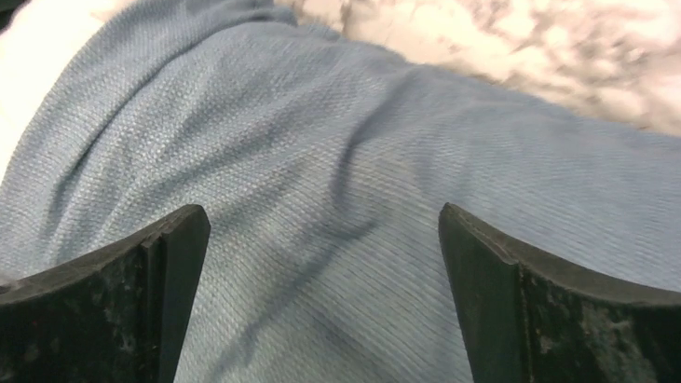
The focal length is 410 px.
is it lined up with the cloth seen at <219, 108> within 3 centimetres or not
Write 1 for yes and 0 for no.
0

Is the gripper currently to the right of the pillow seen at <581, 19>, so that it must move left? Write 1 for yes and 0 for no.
0

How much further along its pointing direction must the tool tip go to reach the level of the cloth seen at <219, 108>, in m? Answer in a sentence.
Along where the gripper points, the separation between its tips and the cloth seen at <219, 108> is 0.068 metres.

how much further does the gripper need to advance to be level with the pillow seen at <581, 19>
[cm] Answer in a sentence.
Only counting the approach direction, the pillow seen at <581, 19> is forward of the fingertip plane by 28.8 centimetres.

